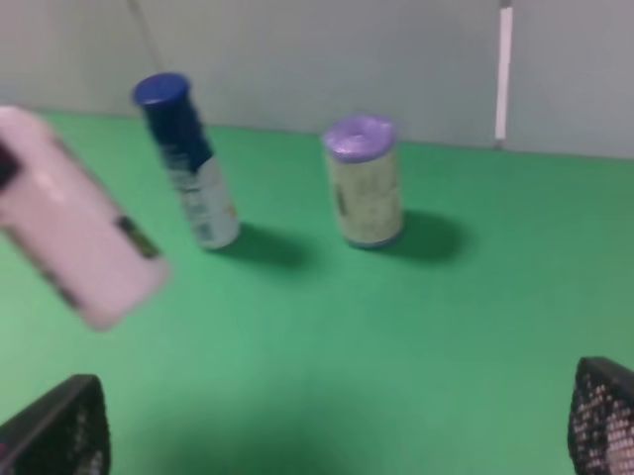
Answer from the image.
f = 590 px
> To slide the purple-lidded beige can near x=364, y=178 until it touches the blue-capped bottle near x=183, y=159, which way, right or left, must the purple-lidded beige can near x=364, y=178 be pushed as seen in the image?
left
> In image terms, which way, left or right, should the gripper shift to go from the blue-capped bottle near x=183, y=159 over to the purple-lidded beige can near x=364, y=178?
right
